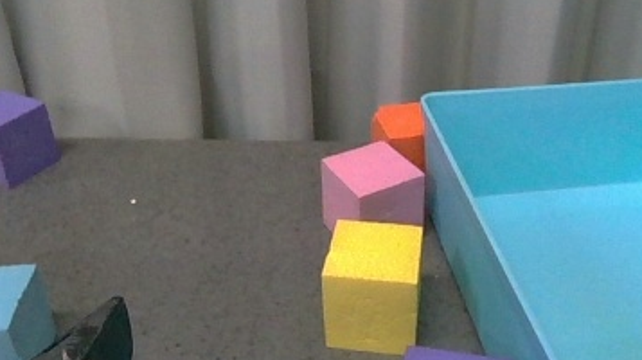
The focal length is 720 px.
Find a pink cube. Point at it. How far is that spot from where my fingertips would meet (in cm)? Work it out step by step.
Where the fingertips would meet: at (407, 317), depth ≈ 10.0 cm
Pink cube: at (373, 184), depth ≈ 52.3 cm
Forward = object depth − fingertip depth = 52.3 − 10.0 = 42.3 cm
Right of the fingertips ≈ 0.8 cm
Down from the fingertips ≈ -0.2 cm
Total distance = √(forward² + right² + down²) = √(42.3² + 0.8² + (-0.2)²) = 42.3 cm
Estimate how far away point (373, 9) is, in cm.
68.9
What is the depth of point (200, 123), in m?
0.731
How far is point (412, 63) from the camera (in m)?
0.696
